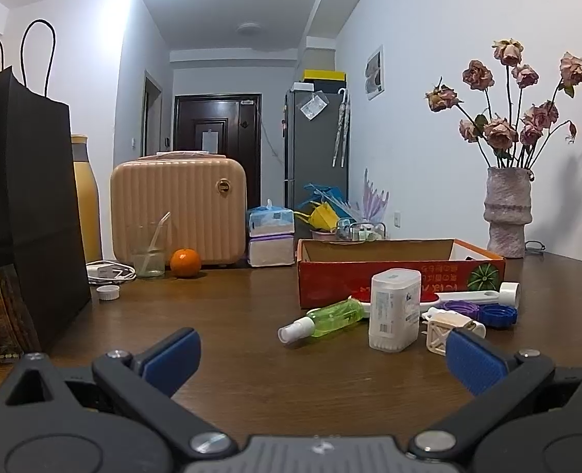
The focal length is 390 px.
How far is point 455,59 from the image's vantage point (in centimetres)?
145.0

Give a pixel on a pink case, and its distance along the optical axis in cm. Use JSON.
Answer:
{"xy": [180, 207], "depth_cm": 78.6}

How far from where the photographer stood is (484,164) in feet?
4.306

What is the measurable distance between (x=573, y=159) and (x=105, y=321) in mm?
1140

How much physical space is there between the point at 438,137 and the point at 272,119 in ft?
11.374

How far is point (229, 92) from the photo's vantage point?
187.40 inches

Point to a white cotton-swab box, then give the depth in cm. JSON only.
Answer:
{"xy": [395, 316], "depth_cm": 39.0}

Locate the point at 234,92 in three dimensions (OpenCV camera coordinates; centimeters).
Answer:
(-76.9, -187.5, 476.6)

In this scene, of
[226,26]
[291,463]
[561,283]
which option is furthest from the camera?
[226,26]

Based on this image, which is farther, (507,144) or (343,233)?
(343,233)

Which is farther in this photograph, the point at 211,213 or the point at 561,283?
the point at 211,213

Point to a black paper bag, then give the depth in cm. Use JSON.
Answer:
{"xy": [13, 202], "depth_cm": 33.4}

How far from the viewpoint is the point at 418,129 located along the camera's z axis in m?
1.905

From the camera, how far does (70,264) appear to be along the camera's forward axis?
0.507 metres

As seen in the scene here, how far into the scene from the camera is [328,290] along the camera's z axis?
54.6 cm

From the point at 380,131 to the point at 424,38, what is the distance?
852mm

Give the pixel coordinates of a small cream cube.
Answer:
(443, 336)

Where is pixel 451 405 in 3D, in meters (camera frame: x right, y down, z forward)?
(0.131, 0.142, 0.278)

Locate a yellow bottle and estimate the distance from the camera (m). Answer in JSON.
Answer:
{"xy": [87, 202], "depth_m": 0.784}

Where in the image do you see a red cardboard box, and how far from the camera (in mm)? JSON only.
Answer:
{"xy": [476, 276], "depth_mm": 534}

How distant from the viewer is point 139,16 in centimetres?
292.2

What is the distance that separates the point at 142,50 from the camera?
126.18 inches

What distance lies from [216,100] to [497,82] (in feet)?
13.675
